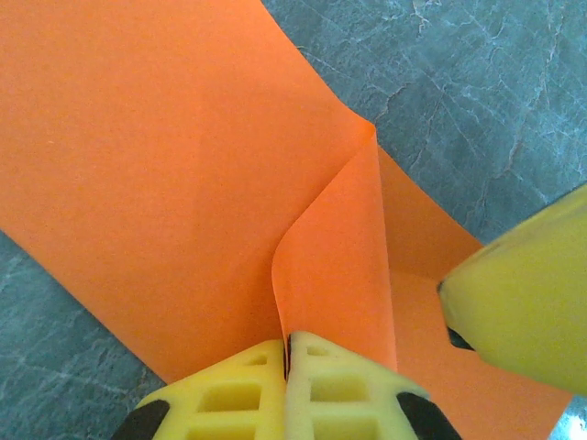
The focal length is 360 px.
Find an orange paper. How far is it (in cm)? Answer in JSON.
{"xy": [190, 181], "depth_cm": 9.4}
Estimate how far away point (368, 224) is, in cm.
11.4
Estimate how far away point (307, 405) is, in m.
0.060
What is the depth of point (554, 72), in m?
0.174
